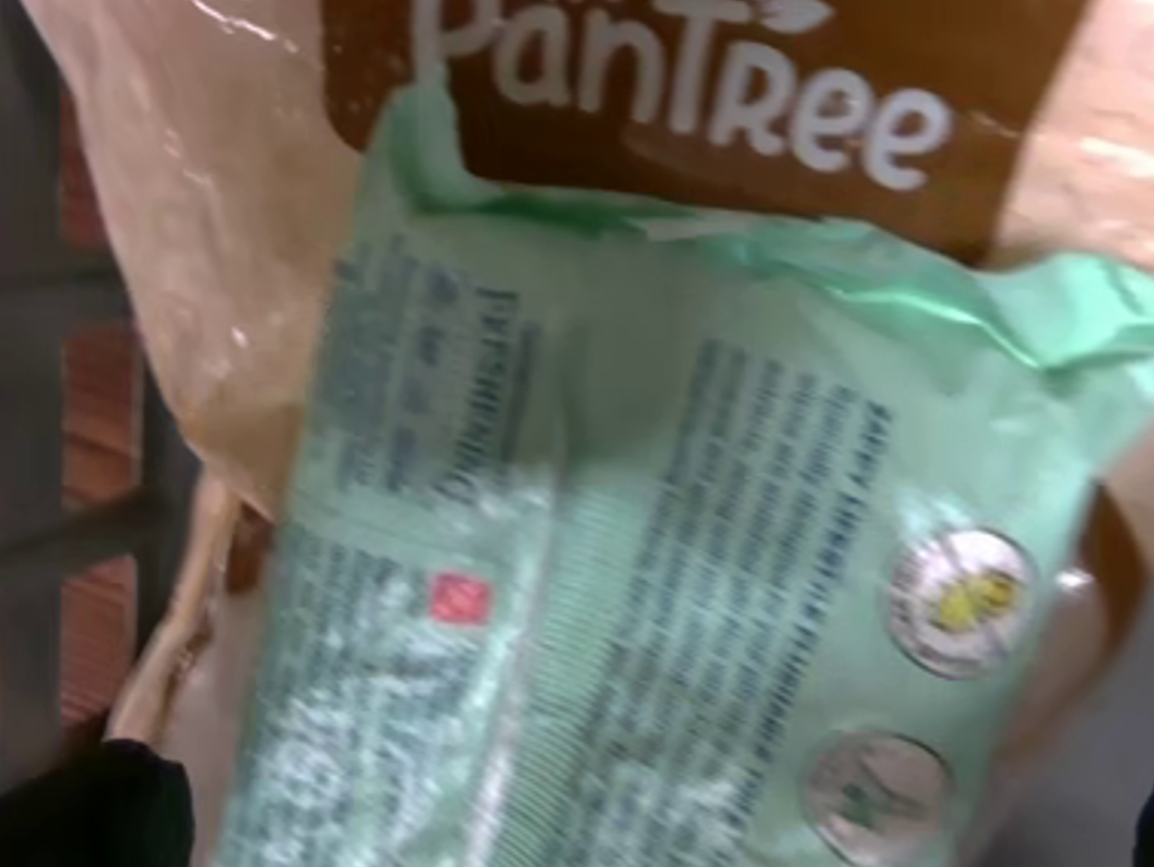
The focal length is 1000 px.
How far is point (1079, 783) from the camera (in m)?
0.138
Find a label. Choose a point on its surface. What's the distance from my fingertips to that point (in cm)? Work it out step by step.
Where the fingertips would meet: at (640, 802), depth ~ 9.5 cm
Label: at (764, 53), depth ~ 9.3 cm
Forward = object depth - fingertip depth = 9.3 - 9.5 = -0.2 cm
Right of the fingertips ~ 1.2 cm
Down from the fingertips ~ -7.1 cm
Distance = sqrt(forward**2 + right**2 + down**2) = sqrt((-0.2)**2 + 1.2**2 + (-7.1)**2) = 7.2 cm
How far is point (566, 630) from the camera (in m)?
0.093
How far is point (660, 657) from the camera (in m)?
0.090
